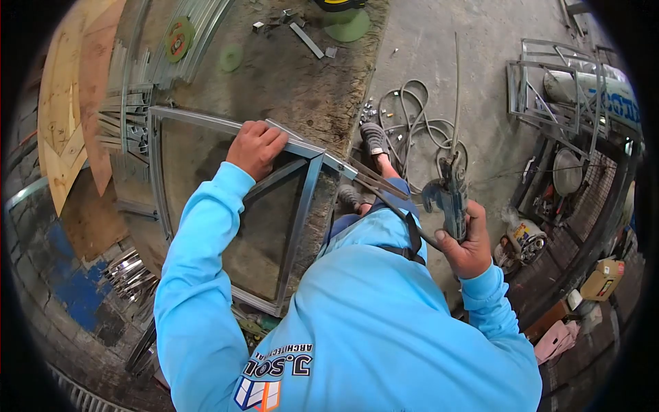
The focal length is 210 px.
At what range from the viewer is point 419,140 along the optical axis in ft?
3.488

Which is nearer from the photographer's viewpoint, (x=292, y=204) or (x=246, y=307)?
(x=292, y=204)

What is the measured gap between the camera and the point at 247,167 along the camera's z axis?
13.59 inches

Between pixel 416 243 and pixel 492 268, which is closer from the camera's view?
pixel 492 268

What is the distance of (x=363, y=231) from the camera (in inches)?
20.15

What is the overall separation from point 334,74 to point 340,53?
48 millimetres

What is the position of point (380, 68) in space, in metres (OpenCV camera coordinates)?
(0.261, -0.696, 0.898)

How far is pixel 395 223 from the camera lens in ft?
1.626

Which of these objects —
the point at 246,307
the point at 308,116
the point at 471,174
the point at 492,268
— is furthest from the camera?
the point at 471,174

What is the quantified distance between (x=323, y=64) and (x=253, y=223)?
0.445m

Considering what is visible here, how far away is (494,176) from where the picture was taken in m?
0.968

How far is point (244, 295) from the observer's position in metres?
0.715

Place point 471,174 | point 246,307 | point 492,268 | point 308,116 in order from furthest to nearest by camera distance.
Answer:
point 471,174 > point 246,307 > point 308,116 > point 492,268

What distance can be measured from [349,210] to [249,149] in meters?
0.993

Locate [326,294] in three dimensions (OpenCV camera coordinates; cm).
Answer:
(-0.4, 13.3, 29.4)

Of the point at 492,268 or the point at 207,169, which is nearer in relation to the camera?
the point at 492,268

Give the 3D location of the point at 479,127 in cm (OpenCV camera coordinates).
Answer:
(81.7, -42.0, 88.2)

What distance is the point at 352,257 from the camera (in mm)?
352

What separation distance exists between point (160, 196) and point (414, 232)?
2.613ft

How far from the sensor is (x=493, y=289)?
235mm

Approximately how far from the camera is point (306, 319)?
10.50 inches

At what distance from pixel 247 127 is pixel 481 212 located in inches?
15.66

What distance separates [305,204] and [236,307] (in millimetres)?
767
